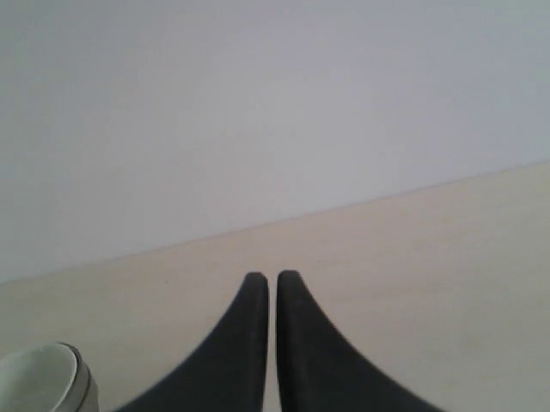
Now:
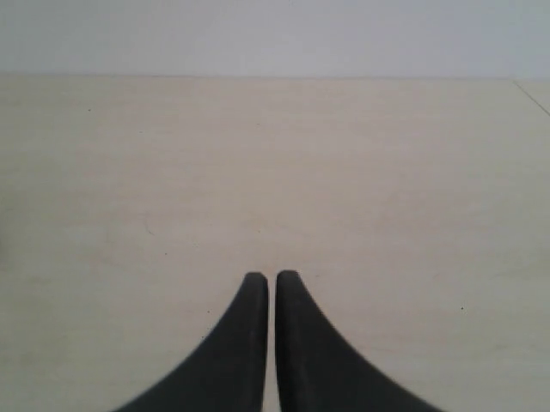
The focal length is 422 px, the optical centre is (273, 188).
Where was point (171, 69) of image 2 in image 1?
[234, 228]
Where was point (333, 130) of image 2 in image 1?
[393, 252]
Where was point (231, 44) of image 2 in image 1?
[282, 194]
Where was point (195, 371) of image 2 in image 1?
on the gripper
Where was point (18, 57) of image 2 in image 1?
[108, 250]
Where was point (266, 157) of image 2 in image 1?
[336, 295]
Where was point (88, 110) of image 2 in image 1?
[170, 283]
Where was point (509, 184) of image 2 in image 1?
out of view
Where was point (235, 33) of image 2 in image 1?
[283, 185]
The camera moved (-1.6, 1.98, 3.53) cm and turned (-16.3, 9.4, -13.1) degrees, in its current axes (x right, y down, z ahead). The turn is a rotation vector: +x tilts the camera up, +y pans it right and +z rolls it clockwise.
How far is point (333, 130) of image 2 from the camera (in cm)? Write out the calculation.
In image 1: (393, 252)
Lens distortion: small
Corrected for the turn = (393, 252) rotated by (16.3, -9.4, 13.1) degrees = (317, 149)
Shift in y = 149 - 130 = 19 px
Pixels from centre = 149 - 188 = -39 px
Depth = (focal length · move down - pixels from centre · move ahead) / shift = (422 · 1.98 - (-39) · 3.53) / 19 = (835.56 - (-137.67)) / 19 = 973.23 / 19 = 51.2 cm
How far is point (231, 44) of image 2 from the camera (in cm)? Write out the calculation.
In image 1: (282, 194)
Lens distortion: small
Corrected for the turn = (282, 194) rotated by (16.3, -9.4, 13.1) degrees = (224, 65)
Shift in y = 65 - 44 = 21 px
Pixels from centre = 65 - 188 = -123 px
Depth = (focal length · move down - pixels from centre · move ahead) / shift = (422 · 1.98 - (-123) · 3.53) / 21 = (835.56 - (-434.19)) / 21 = 1269.75 / 21 = 60.5 cm
